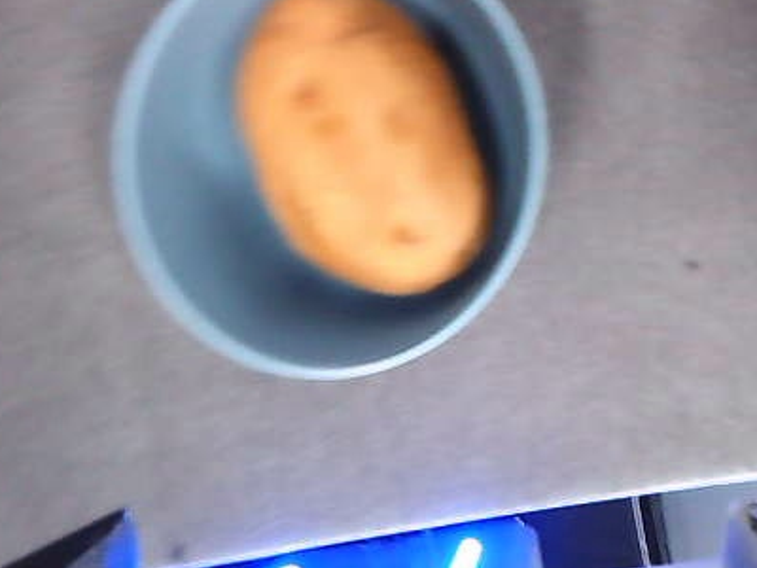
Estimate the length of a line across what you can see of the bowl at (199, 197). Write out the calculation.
True size ≈ 12.2 cm
Opposite edges: (112, 152), (545, 152)
Size in pixels = 545 - 112 = 433 px
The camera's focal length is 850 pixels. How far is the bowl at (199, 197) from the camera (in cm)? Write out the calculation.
Distance = focal length * true size / size in pixels = 850 * 12.2 / 433 = 23.9 cm
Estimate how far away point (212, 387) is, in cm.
30.7
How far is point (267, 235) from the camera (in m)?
0.279
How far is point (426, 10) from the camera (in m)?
0.245
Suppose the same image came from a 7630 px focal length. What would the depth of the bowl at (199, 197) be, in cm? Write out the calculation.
Distance = focal length * true size / size in pixels = 7630 * 12.2 / 433 = 215.0 cm
